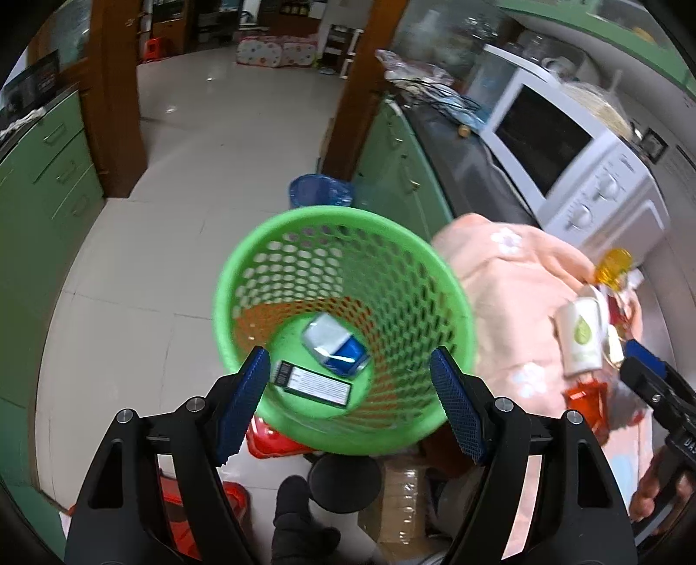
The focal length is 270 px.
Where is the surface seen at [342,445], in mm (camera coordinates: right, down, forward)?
(-7, 129, 183)

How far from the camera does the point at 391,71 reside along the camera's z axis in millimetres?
660

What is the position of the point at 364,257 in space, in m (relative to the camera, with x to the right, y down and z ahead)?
(0.019, -0.033, 0.369)

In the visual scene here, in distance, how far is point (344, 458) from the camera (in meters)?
0.62

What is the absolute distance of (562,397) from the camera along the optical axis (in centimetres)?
21.8

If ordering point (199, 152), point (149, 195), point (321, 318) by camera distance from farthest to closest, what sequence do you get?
point (199, 152) → point (149, 195) → point (321, 318)

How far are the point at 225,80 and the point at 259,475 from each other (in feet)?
11.12

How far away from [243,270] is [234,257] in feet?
0.05

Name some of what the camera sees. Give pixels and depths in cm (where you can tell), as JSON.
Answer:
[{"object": "black printed box", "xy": [313, 385], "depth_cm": 41.3}, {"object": "green mesh basket", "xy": [244, 278]}, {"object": "blue-lined bin", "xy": [320, 194], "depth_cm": 113.4}, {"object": "yellow-capped bottle", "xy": [614, 263]}, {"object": "white microwave", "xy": [566, 161], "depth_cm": 32.1}, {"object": "cloth", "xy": [513, 313], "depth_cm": 26.6}]

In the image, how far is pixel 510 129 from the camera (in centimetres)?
46.4

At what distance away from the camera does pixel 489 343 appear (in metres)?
0.28

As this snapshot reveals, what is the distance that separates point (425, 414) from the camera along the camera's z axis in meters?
0.22

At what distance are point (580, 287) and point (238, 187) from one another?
1470mm

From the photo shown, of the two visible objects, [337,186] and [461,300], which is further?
[337,186]

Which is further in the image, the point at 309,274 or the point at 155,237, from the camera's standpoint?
the point at 155,237

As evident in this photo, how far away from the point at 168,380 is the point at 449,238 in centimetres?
95.5

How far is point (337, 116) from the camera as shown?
894 mm

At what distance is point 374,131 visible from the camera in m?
0.86
